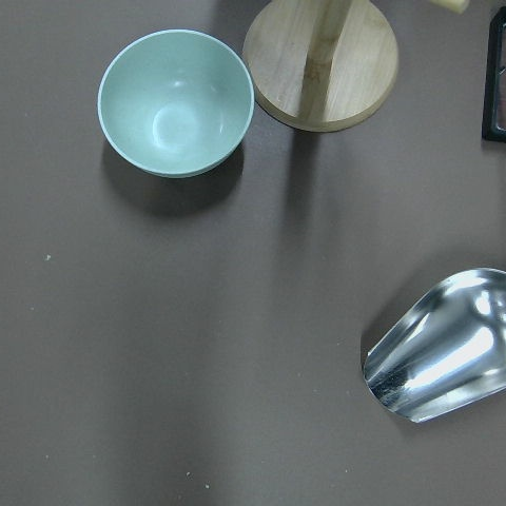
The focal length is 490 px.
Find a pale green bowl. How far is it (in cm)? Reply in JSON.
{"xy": [176, 90], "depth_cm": 46.3}
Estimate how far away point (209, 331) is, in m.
0.435
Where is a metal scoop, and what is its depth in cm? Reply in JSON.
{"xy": [471, 337], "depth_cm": 40.9}
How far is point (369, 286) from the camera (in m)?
0.438
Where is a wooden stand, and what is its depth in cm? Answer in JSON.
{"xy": [319, 57], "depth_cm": 45.2}
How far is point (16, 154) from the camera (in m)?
0.473
